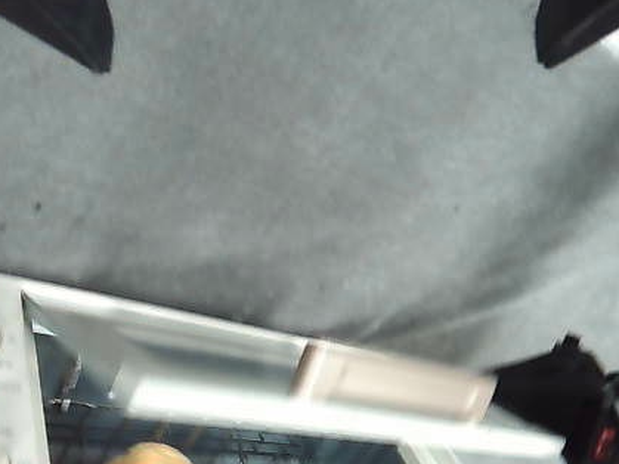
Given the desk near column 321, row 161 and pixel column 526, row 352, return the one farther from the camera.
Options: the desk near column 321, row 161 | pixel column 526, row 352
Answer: pixel column 526, row 352
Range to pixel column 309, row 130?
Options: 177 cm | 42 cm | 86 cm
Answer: 42 cm
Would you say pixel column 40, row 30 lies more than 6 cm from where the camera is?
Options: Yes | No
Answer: Yes
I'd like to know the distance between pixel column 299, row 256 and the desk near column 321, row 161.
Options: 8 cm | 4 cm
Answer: 8 cm
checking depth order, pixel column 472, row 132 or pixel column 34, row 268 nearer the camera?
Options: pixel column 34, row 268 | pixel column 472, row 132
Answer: pixel column 34, row 268
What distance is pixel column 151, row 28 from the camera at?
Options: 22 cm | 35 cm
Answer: 35 cm
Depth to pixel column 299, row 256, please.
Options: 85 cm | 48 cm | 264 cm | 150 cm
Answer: 48 cm
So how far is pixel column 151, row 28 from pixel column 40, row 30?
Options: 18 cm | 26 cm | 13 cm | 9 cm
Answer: 26 cm
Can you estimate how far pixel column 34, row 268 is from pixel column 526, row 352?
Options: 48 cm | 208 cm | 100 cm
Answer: 48 cm
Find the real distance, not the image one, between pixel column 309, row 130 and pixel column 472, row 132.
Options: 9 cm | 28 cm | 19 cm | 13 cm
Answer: 13 cm
